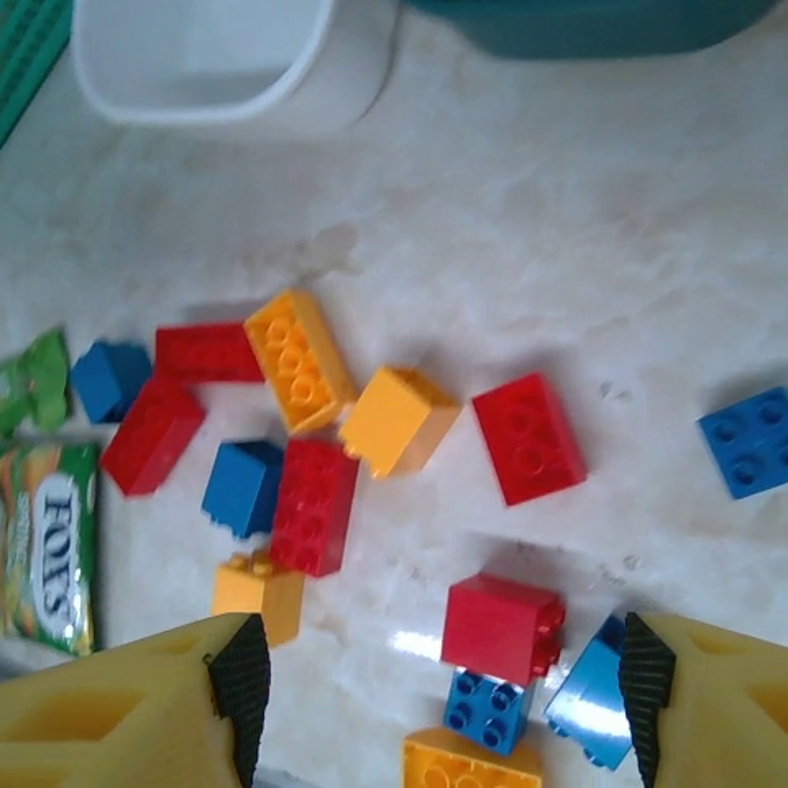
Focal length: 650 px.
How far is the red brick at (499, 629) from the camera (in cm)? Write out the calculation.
Real size ≈ 5.0 cm
Edges: (445, 617), (562, 644)
Apparent size = sqrt((562 - 445)^2 + (644 - 617)^2) = 120 px
Depth = focal length * real size / apparent size = 650 * 5.0 / 120 = 27.1 cm
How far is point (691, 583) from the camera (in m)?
0.25
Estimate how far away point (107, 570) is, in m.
0.40
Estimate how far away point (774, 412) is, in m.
0.22
